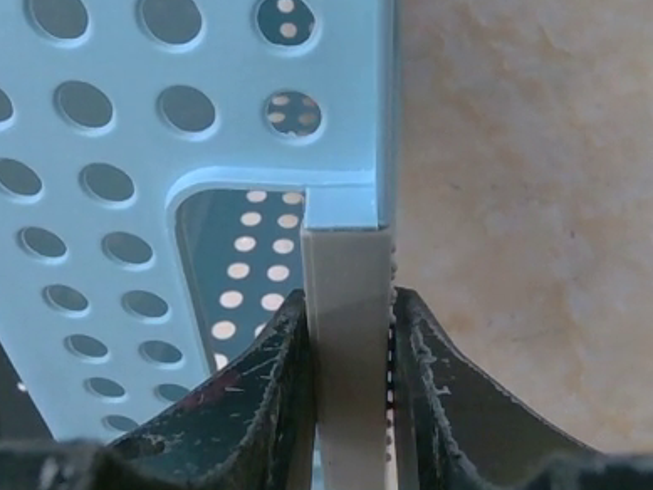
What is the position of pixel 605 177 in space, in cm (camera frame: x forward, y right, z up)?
(35.7, 14.1, 3.4)

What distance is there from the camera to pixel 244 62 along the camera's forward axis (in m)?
0.111

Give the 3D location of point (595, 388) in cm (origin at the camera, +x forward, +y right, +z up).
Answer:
(33.8, 12.7, -6.7)

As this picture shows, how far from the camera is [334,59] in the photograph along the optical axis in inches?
4.27

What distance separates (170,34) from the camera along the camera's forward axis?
0.113 metres

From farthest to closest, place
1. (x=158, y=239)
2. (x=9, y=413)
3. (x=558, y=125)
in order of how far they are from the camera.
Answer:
(x=9, y=413)
(x=558, y=125)
(x=158, y=239)

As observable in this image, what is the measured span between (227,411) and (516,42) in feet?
1.130

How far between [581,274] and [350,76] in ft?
0.892

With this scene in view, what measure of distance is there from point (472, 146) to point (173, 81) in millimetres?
283

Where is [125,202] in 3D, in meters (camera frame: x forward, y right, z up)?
(0.135, -0.037, 0.008)

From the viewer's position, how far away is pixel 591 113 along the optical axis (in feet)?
1.199

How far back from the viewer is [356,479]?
150mm

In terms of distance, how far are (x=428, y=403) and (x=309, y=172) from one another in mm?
51

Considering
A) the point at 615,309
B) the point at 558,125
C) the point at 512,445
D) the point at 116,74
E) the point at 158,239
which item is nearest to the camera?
the point at 512,445

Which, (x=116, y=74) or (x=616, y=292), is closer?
(x=116, y=74)

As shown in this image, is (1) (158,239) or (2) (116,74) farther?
(1) (158,239)

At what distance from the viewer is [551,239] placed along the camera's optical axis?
1.173 ft

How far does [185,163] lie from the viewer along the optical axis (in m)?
0.128

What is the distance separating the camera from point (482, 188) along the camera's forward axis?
373 mm

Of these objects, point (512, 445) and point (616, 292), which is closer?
point (512, 445)

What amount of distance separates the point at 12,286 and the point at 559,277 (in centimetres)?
26.9

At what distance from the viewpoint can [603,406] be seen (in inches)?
13.20

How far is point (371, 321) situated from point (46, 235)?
0.067 meters
